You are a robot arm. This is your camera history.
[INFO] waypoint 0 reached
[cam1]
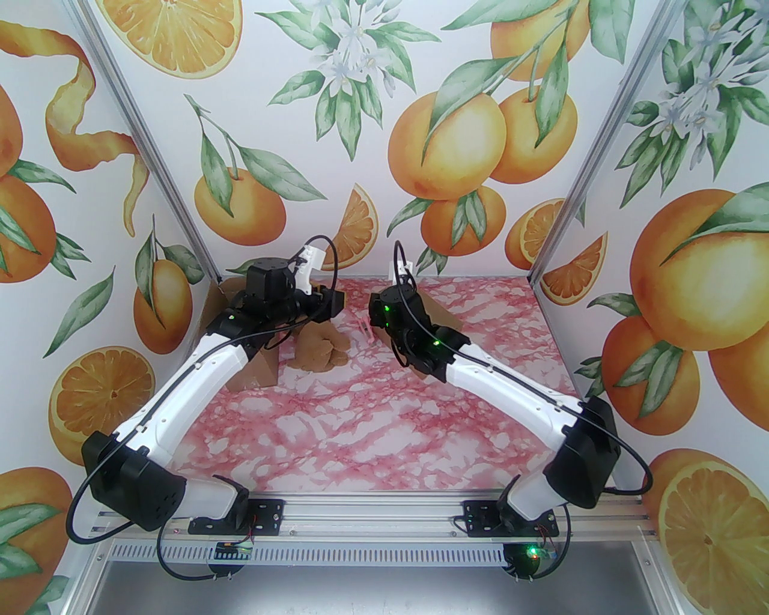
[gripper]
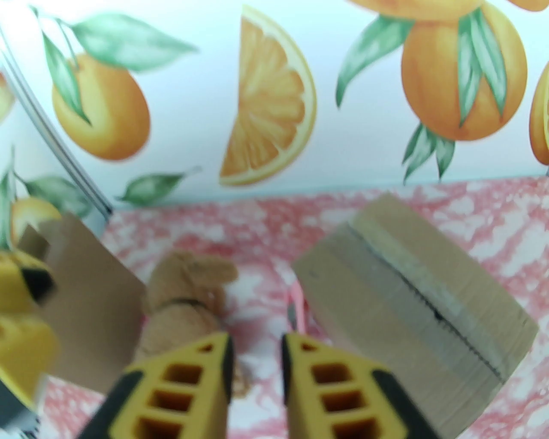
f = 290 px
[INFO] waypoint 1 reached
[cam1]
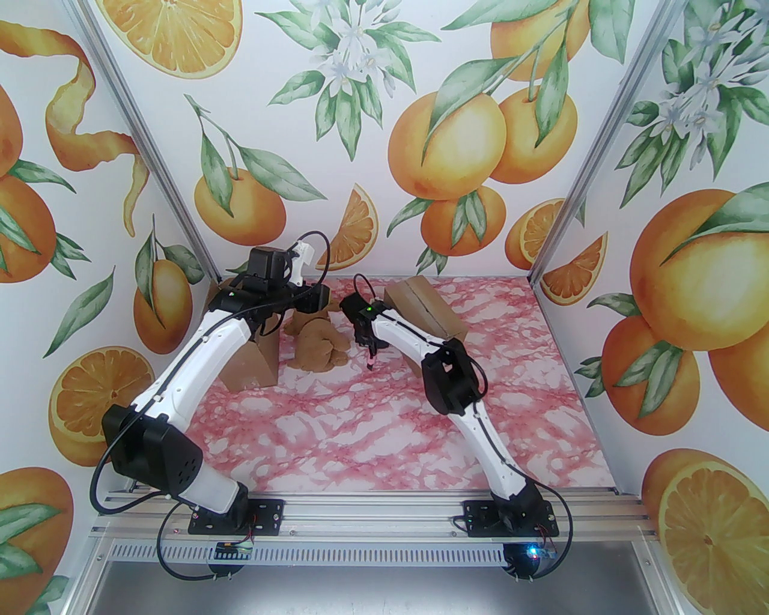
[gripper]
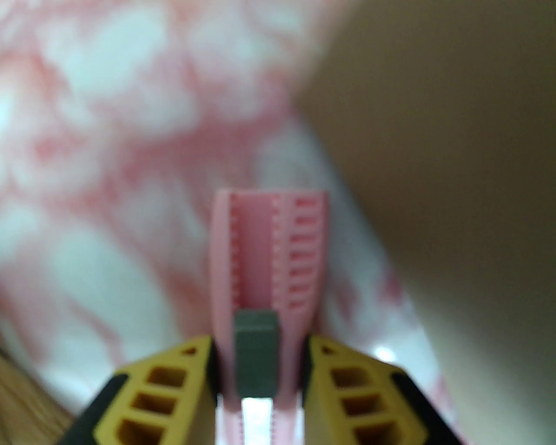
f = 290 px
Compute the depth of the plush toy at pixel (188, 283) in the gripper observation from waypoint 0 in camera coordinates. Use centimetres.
35.6
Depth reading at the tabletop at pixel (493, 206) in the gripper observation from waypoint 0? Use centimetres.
38.2
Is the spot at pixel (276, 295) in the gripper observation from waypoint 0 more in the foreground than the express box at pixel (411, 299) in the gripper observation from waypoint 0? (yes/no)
No
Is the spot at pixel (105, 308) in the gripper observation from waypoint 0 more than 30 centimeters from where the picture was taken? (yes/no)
Yes
